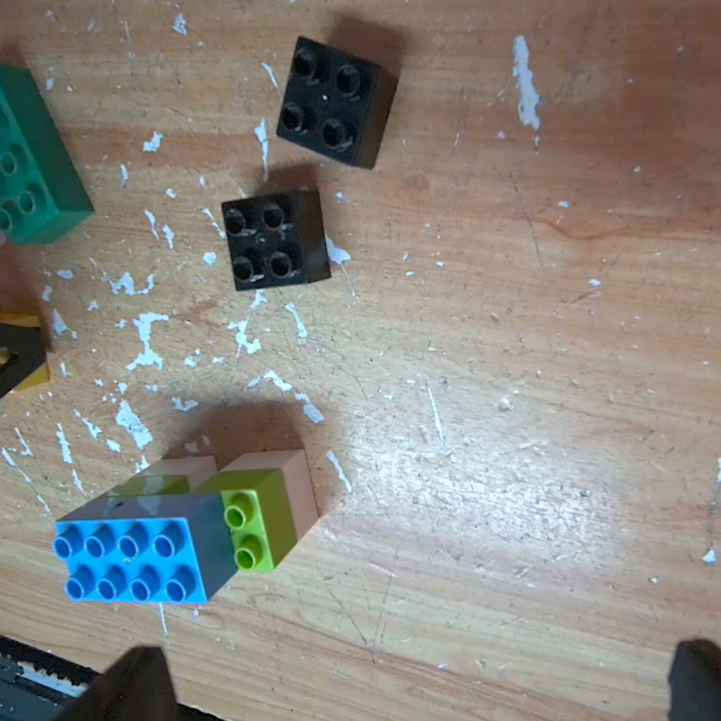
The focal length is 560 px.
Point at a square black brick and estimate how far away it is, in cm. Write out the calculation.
Pixel: (340, 89)
Opposite edges: (286, 88), (386, 119)
Span in the image = √((386 − 286)² + (119 − 88)²) = 105 px
Physical span ≈ 3.6 cm
Distance from the camera = focal length × physical span ÷ span in the image = 560 × 3.6 ÷ 105 = 19.2 cm
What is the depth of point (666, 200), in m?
0.182
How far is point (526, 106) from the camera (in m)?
0.189
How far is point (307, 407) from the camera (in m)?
0.239
